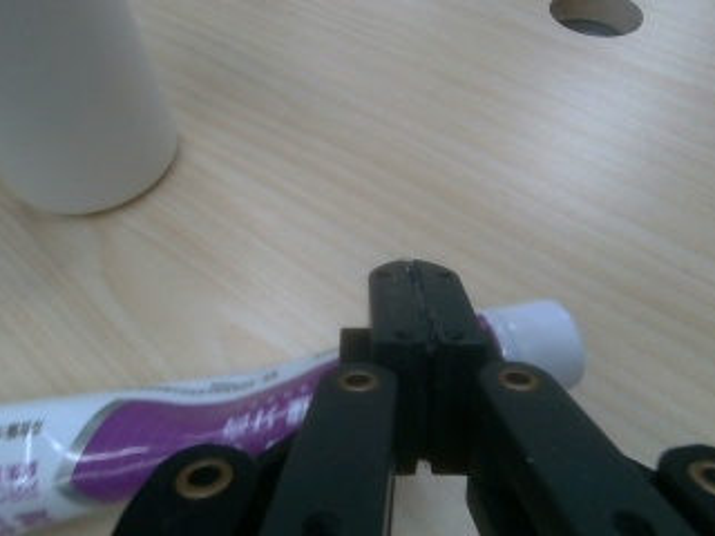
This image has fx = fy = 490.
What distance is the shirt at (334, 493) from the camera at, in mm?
shirt not found
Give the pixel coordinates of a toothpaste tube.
(168, 429)
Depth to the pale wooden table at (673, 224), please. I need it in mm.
187
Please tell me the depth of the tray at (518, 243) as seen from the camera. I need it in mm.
tray not found
